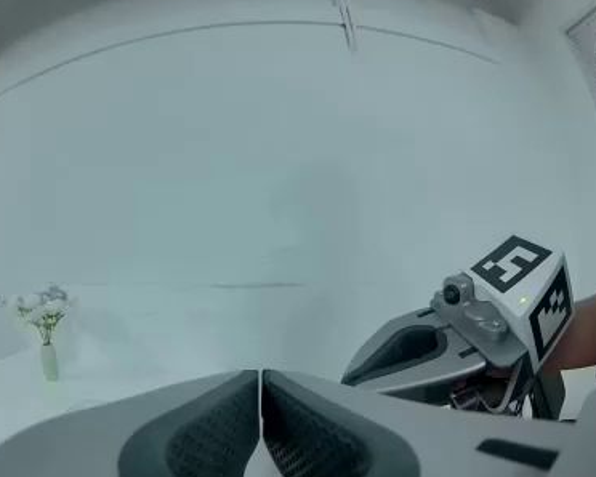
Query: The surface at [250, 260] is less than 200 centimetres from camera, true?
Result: yes
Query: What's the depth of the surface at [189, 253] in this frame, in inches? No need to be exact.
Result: 31 inches
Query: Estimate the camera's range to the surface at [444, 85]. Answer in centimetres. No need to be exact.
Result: 102 centimetres
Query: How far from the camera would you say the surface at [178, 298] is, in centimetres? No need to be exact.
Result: 78 centimetres
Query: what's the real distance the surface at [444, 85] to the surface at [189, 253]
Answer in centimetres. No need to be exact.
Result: 139 centimetres
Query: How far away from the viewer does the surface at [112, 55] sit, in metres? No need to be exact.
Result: 0.85 metres
